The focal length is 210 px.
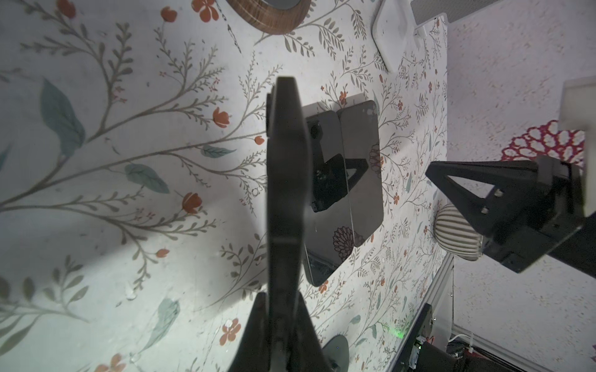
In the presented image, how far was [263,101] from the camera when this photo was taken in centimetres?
15.3

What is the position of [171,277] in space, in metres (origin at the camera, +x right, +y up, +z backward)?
(-0.064, -0.052, -0.123)

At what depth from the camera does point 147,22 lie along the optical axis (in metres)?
0.107

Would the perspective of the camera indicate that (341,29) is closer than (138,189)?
No

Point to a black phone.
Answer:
(283, 193)

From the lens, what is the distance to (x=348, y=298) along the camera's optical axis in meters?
0.250

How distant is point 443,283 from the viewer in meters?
0.529

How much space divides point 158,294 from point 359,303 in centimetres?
24.2

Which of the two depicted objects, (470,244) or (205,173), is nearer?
(205,173)

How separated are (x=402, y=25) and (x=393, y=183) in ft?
0.629

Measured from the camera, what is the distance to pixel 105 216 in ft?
0.336

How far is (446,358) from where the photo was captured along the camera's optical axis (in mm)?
361

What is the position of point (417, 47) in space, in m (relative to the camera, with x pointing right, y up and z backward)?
(0.215, 0.199, -0.323)

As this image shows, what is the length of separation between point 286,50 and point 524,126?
1.768 ft

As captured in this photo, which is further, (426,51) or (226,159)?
(426,51)

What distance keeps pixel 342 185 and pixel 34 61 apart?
0.688 ft

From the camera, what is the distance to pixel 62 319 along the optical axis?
0.095 m

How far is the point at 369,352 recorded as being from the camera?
0.976ft
